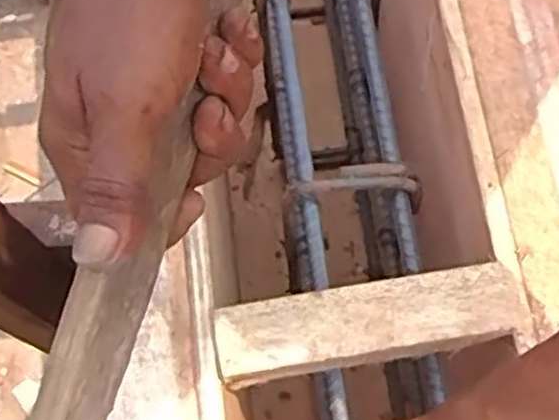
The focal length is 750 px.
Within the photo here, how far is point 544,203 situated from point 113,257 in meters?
0.252

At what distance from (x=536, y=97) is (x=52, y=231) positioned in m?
0.471

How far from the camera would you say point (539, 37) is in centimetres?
44.2

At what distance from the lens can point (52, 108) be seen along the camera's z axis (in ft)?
0.871

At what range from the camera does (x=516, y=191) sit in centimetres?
41.0

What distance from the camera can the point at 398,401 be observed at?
628 mm

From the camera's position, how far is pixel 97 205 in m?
0.259

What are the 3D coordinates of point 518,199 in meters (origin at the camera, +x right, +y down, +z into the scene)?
(0.133, -0.006, 0.409)

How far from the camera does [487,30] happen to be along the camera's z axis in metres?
0.445

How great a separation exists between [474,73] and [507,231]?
0.320ft

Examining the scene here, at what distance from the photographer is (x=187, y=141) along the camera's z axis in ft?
0.959

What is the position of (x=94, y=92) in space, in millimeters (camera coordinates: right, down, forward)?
(-60, -39, 250)

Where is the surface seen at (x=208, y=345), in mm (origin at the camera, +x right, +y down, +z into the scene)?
(-36, 69, 384)

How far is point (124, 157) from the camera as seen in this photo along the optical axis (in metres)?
0.255

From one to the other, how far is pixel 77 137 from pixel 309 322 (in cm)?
15.9

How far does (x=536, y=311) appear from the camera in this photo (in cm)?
38.6
